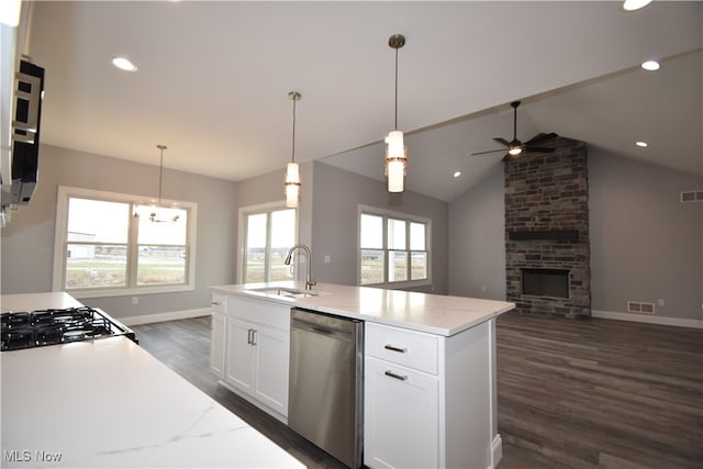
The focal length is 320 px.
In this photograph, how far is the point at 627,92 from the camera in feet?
11.3

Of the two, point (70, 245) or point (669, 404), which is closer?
point (669, 404)

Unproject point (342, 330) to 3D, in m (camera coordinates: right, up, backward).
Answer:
(-0.05, -0.54, -1.79)

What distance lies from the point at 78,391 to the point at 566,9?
286 cm

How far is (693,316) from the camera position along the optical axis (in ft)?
16.9

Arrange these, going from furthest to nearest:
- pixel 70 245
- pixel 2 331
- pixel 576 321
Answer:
pixel 576 321 > pixel 70 245 > pixel 2 331

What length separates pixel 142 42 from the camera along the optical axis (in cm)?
223

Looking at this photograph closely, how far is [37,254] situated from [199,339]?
2475 mm

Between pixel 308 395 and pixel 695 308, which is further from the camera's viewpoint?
pixel 695 308

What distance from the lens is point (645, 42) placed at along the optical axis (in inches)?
85.4

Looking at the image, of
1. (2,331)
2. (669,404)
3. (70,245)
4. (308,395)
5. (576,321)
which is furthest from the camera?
(576,321)

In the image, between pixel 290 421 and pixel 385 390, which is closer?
pixel 385 390

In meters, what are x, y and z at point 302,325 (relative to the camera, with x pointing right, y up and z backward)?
(-0.31, -0.59, -2.04)

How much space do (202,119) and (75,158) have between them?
2579 millimetres

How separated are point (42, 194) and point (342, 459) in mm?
5135

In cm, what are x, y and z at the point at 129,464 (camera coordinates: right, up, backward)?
(-38, -39, -54)

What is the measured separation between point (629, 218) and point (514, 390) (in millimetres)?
4977

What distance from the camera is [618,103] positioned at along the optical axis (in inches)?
148

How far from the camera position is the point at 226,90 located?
288 cm

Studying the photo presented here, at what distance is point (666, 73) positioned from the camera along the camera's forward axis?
2844 millimetres

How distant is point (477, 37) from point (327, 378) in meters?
2.41

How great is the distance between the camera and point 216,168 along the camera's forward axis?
17.9 feet

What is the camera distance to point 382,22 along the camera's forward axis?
2025 millimetres
